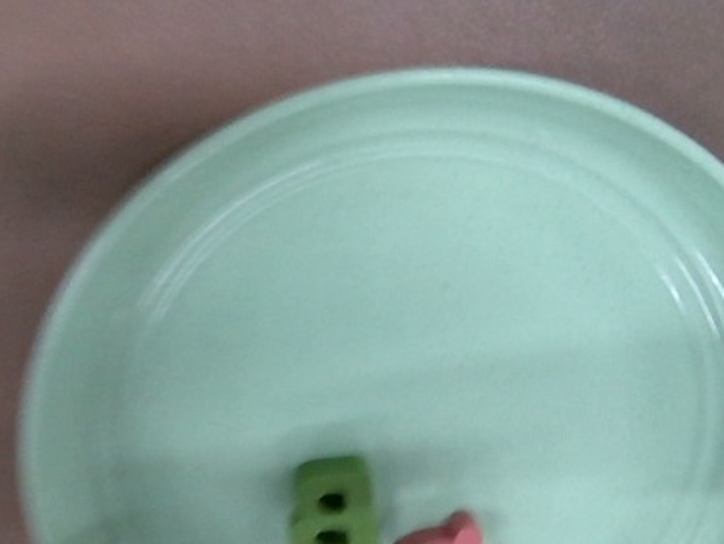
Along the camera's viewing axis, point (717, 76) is 19.1 cm out.
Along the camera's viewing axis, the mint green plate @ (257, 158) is 17.3 cm out.
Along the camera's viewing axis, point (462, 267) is 19.4 cm out.
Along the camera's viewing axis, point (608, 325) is 20.0 cm out.
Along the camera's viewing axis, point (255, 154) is 17.2 cm out.
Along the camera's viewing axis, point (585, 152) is 18.0 cm out.
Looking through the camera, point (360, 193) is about 18.7 cm away.
